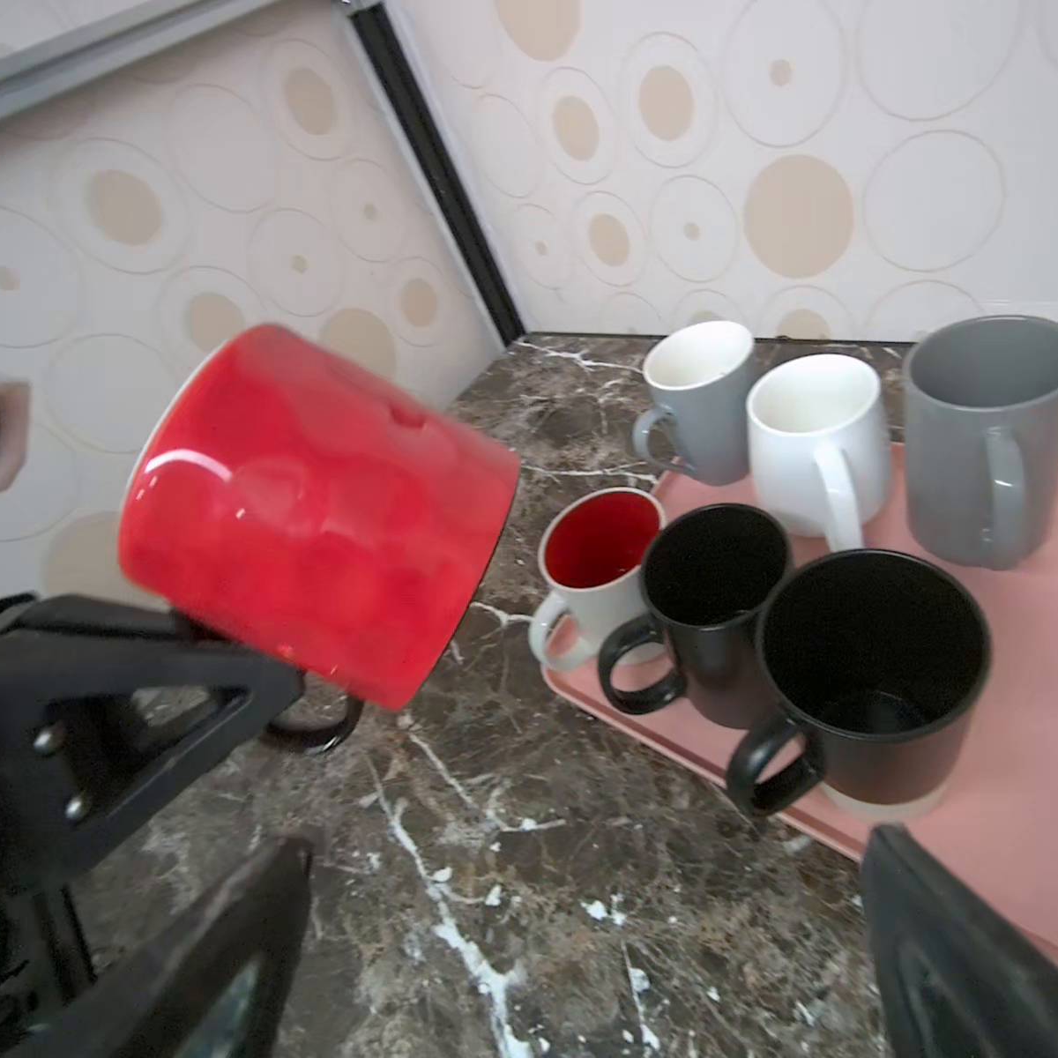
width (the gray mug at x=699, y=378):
7 centimetres
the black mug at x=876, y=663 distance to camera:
31 centimetres
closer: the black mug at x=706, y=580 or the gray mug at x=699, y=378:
The black mug
